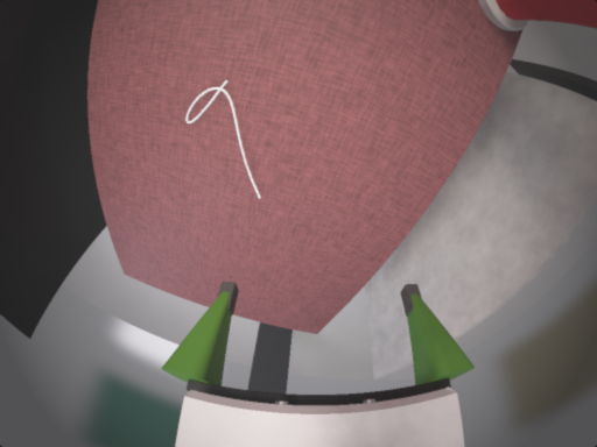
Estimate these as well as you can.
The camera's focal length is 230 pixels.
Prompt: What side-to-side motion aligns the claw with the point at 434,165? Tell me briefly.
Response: From here, 17.9 cm to the right.

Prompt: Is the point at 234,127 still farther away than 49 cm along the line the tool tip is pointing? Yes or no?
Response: No.

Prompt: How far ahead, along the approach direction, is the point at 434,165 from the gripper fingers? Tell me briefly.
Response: About 21.3 cm along the axis.

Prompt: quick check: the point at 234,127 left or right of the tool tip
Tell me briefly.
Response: The answer is left.

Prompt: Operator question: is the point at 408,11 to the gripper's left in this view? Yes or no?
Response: No.

